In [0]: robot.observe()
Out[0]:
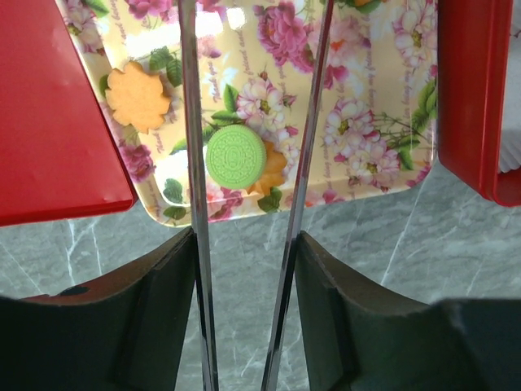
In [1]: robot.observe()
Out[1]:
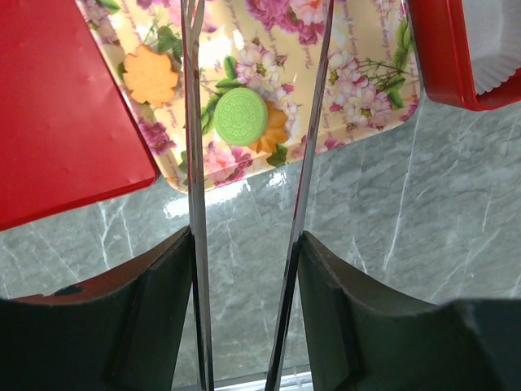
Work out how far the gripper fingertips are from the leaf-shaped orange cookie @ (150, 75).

16.2 cm.

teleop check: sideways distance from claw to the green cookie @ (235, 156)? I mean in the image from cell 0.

1.1 cm left.

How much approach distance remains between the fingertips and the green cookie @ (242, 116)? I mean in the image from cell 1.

12.0 cm.

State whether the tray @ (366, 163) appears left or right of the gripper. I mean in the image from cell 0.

Right.

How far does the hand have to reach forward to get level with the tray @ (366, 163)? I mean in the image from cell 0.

8.6 cm.

